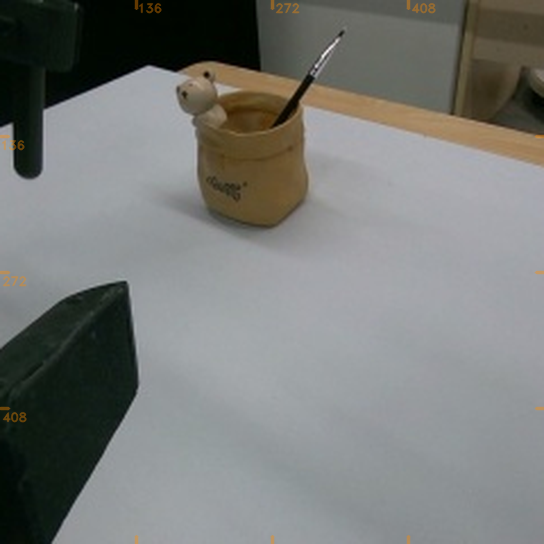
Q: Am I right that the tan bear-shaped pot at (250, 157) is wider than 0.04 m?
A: yes
